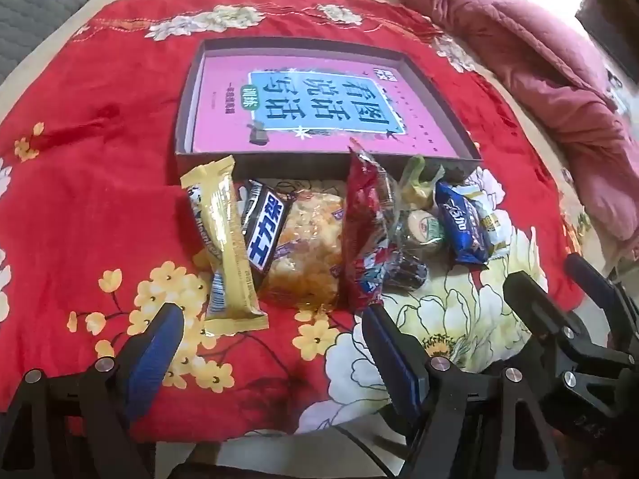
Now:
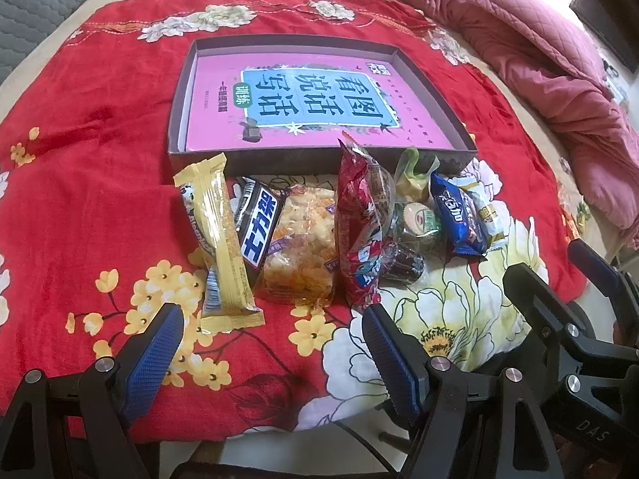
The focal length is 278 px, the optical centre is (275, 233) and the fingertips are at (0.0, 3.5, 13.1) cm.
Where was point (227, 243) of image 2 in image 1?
[234, 246]
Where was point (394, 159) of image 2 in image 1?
[400, 166]
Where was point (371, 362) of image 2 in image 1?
[373, 367]
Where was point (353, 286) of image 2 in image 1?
[357, 292]
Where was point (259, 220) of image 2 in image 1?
[265, 224]
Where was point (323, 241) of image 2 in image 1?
[328, 247]
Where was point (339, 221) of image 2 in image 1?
[347, 228]
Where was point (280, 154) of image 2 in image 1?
[286, 158]
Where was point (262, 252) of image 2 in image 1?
[267, 256]
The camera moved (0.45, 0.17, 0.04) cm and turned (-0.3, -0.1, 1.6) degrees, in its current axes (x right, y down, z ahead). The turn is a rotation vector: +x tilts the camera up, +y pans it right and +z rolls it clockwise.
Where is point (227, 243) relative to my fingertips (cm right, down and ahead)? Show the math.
Same point in image 1: (234, 246)
Lens distortion: small
With the camera's turn undone = (234, 246) rotated by (0.3, 0.1, -1.6) degrees = (235, 246)
Shift in x = 235 − 227 = 8 px, too small to triangulate
Estimated depth ≈ 16.4 cm
Right of the camera = (x − centre x) × depth / focal length = (227 − 275) × 16.4 / 278 = -2.8 cm
Down from the camera = (y − centre y) × depth / focal length = (243 − 233) × 16.4 / 278 = 0.6 cm
Offset = (right, down, depth) − fingertips = (-2.8, 0.6, 16.4) − (0.0, 3.5, 13.1) = (-2.8, -2.9, 3.3) cm
Is that point where the fingertips would close? no
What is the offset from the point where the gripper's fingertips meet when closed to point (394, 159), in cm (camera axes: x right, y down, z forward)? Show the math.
Same point in image 1: (400, 166)
Lens distortion: too large to triangulate
Estimated depth ≈ 22.2 cm
Right of the camera ≈ 10.5 cm
Down from the camera ≈ -6.5 cm
Offset = (right, down, depth) − fingertips = (10.5, -6.5, 22.2) − (0.0, 3.5, 13.1) = (10.5, -10.0, 9.1) cm
Is that point where the fingertips would close? no
